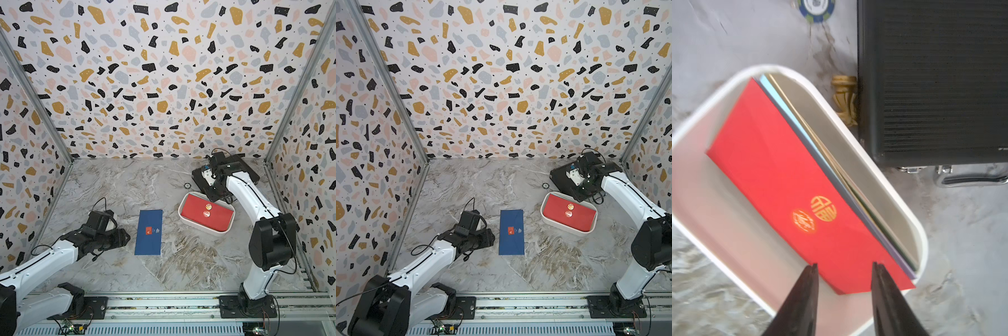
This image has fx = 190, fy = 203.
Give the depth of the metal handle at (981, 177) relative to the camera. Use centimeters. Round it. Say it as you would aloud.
Twenty-five centimetres

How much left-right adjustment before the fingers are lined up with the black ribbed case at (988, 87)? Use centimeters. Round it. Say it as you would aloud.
Thirteen centimetres to the right

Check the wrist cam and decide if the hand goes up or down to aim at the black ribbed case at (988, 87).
Up

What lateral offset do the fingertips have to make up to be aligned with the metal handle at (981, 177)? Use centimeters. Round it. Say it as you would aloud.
Eighteen centimetres to the right

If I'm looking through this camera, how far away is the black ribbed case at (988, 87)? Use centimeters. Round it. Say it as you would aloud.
Seventeen centimetres

